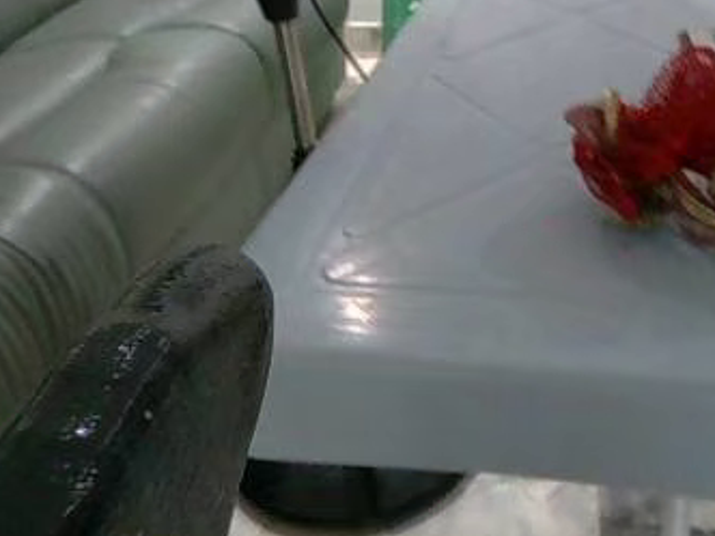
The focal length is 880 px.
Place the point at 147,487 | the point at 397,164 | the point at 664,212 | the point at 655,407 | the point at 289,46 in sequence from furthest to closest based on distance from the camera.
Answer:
1. the point at 289,46
2. the point at 397,164
3. the point at 664,212
4. the point at 655,407
5. the point at 147,487

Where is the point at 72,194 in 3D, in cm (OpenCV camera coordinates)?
(-31.9, -8.5, 104.1)

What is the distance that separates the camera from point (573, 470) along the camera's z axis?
24.9cm

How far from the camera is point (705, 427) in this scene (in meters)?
0.23

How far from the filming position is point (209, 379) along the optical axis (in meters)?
0.08

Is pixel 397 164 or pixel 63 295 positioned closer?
pixel 397 164

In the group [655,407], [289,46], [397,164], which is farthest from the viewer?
[289,46]

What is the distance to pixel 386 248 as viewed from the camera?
0.976 feet

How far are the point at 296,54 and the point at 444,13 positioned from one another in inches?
17.58

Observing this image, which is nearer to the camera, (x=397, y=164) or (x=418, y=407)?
(x=418, y=407)

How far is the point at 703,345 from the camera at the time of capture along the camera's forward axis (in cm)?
23.7

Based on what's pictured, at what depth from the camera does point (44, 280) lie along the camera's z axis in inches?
38.29

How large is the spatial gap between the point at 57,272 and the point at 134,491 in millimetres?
967

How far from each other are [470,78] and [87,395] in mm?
365

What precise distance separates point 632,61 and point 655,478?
24.0 centimetres

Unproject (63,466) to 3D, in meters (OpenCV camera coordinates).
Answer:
(-0.020, 0.014, 0.064)

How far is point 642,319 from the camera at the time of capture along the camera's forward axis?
0.817 feet

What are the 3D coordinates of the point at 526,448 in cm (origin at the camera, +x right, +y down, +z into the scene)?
(4.9, 5.2, 25.1)

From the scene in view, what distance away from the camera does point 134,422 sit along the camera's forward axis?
0.07 metres

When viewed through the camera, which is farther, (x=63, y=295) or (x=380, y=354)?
(x=63, y=295)

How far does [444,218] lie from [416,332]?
6.4cm

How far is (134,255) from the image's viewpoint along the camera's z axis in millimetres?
1123

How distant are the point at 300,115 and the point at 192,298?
88.8cm
